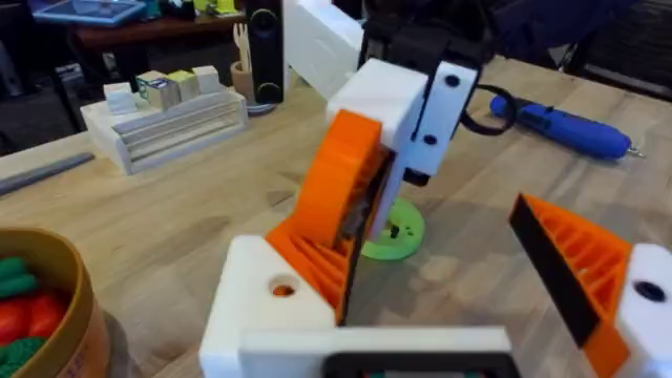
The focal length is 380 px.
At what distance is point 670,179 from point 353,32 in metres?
0.542

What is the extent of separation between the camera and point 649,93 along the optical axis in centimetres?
141.9

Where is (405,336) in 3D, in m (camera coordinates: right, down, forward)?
(0.016, 0.031, 0.082)

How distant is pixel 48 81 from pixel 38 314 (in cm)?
314.0

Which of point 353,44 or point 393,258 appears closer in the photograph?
point 353,44

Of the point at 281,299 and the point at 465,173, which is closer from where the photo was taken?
the point at 281,299

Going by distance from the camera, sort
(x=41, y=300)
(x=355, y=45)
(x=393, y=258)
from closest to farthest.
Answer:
(x=355, y=45) → (x=41, y=300) → (x=393, y=258)

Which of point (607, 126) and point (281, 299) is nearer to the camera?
point (281, 299)

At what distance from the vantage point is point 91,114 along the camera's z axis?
19.21 inches

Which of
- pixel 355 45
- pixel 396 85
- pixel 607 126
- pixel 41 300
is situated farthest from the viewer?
pixel 607 126

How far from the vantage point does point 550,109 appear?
586mm

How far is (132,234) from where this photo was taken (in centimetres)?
39.6

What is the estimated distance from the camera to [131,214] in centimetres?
41.9

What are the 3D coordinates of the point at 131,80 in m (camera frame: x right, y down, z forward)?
(-0.739, -0.413, 1.405)

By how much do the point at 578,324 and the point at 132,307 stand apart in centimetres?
32.9

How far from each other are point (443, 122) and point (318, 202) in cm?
11.8

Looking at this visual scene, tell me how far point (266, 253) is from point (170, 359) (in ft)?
0.767

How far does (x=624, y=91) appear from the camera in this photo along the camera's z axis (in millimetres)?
769

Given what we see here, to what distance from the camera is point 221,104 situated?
54.7 cm

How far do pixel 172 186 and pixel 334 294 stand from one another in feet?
1.329

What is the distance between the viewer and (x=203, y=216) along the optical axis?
0.423 metres

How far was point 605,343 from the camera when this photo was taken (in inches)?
4.21

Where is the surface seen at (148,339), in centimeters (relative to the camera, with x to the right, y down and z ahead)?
(-14.7, 11.7, 30.5)
